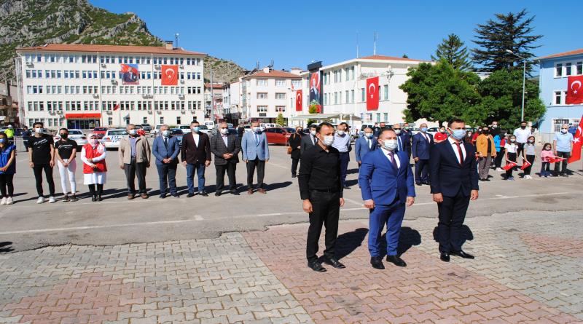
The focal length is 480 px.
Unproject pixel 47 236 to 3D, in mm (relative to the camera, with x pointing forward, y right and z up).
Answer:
(7879, -4018, -1234)

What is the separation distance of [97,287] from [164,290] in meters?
0.78

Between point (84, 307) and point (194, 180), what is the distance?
36.4 ft

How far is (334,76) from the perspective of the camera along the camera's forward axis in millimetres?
72562

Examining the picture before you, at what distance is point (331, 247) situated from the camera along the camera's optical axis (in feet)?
20.7

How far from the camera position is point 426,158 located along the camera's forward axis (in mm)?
14594

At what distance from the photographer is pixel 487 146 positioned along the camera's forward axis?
50.7 ft

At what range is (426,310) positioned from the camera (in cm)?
486

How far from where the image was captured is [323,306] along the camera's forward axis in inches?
195

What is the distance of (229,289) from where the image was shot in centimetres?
546

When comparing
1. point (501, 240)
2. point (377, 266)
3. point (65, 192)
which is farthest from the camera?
point (65, 192)

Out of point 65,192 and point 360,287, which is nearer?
point 360,287

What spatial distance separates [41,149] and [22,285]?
6.42 meters

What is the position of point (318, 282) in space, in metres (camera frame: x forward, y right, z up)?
(5.71, 0.32, -1.43)

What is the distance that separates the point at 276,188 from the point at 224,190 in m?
1.54

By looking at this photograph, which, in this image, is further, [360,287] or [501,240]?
[501,240]

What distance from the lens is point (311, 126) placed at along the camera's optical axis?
1346 cm

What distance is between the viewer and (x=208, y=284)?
5633mm

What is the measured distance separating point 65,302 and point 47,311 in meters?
0.26

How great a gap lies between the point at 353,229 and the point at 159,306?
4387 millimetres

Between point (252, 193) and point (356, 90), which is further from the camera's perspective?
point (356, 90)

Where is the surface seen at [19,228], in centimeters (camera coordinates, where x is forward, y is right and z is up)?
(854, -485, -118)

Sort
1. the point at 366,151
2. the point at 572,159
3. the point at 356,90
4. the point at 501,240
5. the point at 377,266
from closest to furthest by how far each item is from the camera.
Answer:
the point at 377,266, the point at 501,240, the point at 366,151, the point at 572,159, the point at 356,90
